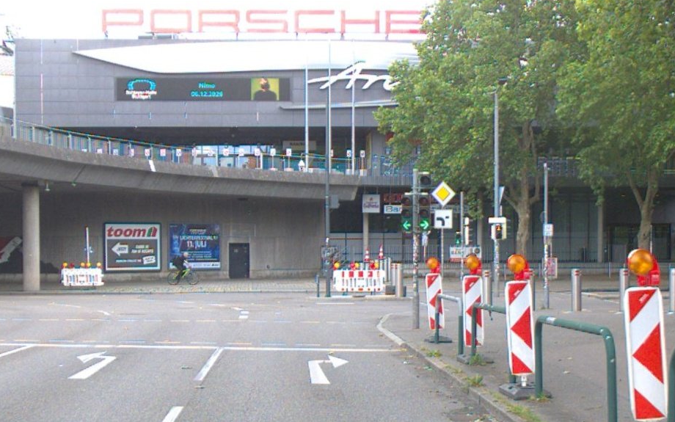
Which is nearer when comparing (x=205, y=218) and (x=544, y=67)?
(x=544, y=67)

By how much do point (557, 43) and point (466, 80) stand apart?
5.47m

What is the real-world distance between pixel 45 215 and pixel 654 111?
3391 cm

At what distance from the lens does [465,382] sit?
1551cm

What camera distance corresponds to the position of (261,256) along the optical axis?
75019mm

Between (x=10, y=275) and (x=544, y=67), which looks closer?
(x=544, y=67)

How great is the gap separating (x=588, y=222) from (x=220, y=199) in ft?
82.1

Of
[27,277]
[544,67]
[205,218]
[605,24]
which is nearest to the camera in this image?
[605,24]

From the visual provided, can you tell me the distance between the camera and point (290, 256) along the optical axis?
7648 centimetres

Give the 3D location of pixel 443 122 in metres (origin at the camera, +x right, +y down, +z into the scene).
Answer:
(5.79, -4.55, 65.03)

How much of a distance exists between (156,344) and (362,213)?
176 ft

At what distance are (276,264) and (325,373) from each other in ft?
192

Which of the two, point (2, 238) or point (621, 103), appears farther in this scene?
point (2, 238)

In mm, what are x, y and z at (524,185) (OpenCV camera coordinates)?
(10811, -1378, 68629)

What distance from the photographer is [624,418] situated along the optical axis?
1126 cm

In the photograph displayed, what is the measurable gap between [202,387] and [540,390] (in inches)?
169

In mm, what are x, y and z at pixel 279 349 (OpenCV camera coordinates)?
(-1077, 2456, 21893)

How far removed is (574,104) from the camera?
58752 millimetres

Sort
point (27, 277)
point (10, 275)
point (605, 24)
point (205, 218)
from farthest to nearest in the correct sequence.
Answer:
1. point (205, 218)
2. point (10, 275)
3. point (27, 277)
4. point (605, 24)

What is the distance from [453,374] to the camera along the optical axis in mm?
16511

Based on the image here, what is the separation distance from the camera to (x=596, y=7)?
1086 inches

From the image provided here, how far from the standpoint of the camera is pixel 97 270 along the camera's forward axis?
60.0 m

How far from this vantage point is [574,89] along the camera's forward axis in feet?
194
